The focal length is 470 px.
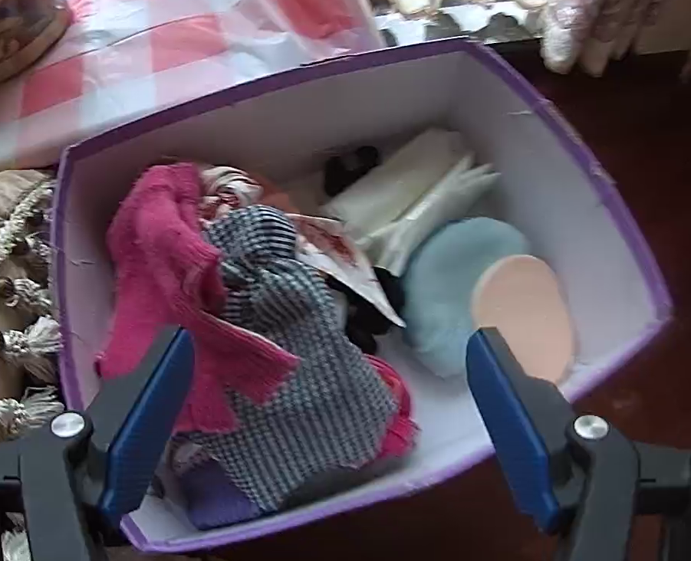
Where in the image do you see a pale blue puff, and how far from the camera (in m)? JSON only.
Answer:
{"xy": [463, 266], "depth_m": 0.329}

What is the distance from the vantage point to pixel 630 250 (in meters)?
0.261

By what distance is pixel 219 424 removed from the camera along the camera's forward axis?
233mm

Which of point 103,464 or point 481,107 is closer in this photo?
point 103,464

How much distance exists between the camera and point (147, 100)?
28.6 centimetres

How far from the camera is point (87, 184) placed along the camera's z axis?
0.259 metres

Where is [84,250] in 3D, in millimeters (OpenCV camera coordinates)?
(-155, -14, 249)

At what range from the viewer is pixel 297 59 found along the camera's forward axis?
1.008 ft

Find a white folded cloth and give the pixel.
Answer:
(416, 190)

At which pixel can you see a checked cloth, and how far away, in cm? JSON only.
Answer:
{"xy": [316, 388], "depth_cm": 24.4}

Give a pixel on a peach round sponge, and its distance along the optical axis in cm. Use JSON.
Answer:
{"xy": [524, 313], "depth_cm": 32.1}

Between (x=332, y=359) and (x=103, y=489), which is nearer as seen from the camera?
(x=103, y=489)

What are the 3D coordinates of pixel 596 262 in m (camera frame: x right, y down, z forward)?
(0.174, -0.008, 0.294)

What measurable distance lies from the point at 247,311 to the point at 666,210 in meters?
1.229

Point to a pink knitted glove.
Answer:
(170, 257)

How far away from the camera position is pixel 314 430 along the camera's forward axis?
24.7cm

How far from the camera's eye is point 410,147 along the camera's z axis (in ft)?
1.202

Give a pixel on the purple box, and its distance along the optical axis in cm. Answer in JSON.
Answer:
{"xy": [554, 159], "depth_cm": 30.5}

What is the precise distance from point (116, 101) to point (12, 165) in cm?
9.1

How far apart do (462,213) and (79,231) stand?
0.893ft

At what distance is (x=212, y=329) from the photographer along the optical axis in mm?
215

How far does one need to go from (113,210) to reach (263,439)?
0.174 metres

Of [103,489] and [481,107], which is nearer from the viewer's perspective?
[103,489]
